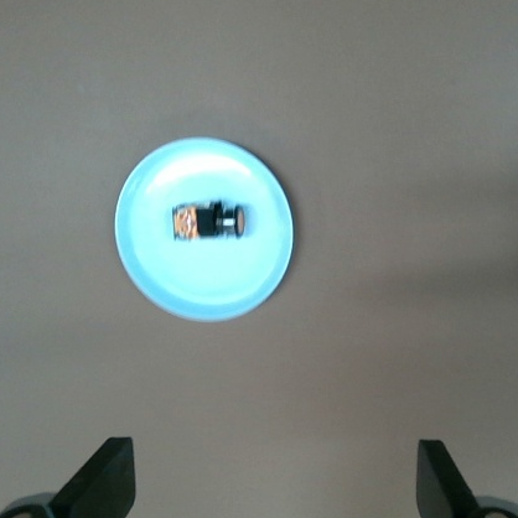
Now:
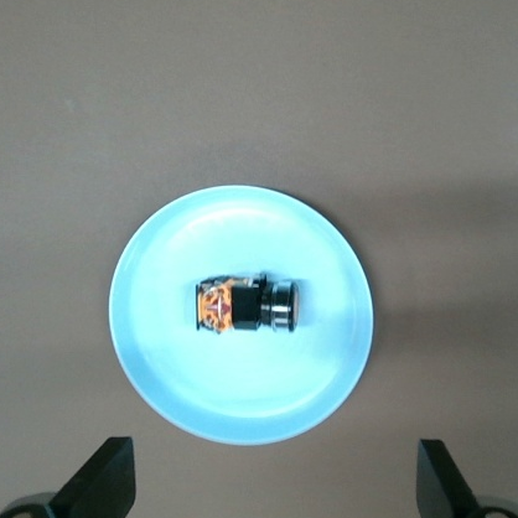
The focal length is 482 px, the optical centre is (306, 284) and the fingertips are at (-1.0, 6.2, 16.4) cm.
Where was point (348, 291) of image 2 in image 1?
[276, 211]
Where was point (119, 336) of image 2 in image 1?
[124, 250]
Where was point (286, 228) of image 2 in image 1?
[233, 168]
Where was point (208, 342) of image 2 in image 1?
[183, 249]
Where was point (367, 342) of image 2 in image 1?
[290, 245]
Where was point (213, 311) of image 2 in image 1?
[185, 225]
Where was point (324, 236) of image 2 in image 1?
[259, 172]
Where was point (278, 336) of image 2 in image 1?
[229, 242]
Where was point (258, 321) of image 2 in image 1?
[215, 231]
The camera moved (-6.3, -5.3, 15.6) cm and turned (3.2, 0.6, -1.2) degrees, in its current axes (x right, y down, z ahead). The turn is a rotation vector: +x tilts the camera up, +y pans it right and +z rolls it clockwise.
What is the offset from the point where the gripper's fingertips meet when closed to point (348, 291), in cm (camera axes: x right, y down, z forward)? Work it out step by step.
In image 1: (276, 211)
Lens distortion: small
Corrected for the turn = (276, 211) rotated by (-3.2, -0.6, 1.2) degrees = (272, 238)
Shift in x = 272 − 348 = -76 px
Pixels from centre = 272 − 306 = -34 px
Depth = (focal length × move right − pixels from centre × move ahead) / shift = (482 × (-6.3) − (-34) × 15.6) / (-76) = (-3036.6 − (-530.4)) / (-76) = -2506.2 / (-76) = 33.0 cm
Right of the camera = (x − centre x) × depth / focal length = (348 − 306) × 33.0 / 482 = 2.9 cm
Down from the camera = (y − centre y) × depth / focal length = (291 − 284) × 33.0 / 482 = 0.5 cm
Offset = (right, down, depth) − fingertips = (2.9, 0.5, 33.0) − (-1.0, 6.2, 16.4) = (3.9, -5.7, 16.6) cm
Is that point where the fingertips would close? no
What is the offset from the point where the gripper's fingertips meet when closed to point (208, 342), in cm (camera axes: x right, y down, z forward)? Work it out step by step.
In image 1: (183, 249)
Lens distortion: small
Corrected for the turn = (183, 249) rotated by (-3.2, -0.6, 1.2) degrees = (178, 273)
Shift in y = 273 − 342 = -69 px
Pixels from centre = 273 − 284 = -11 px
Depth = (focal length × move down − pixels from centre × move ahead) / shift = (482 × (-5.3) − (-11) × 15.6) / (-69) = (-2554.6 − (-171.6)) / (-69) = -2383 / (-69) = 34.5 cm
Right of the camera = (x − centre x) × depth / focal length = (208 − 306) × 34.5 / 482 = -7.0 cm
Down from the camera = (y − centre y) × depth / focal length = (342 − 284) × 34.5 / 482 = 4.2 cm
Offset = (right, down, depth) − fingertips = (-7.0, 4.2, 34.5) − (-1.0, 6.2, 16.4) = (-6.0, -2.0, 18.1) cm
Is that point where the fingertips would close? no
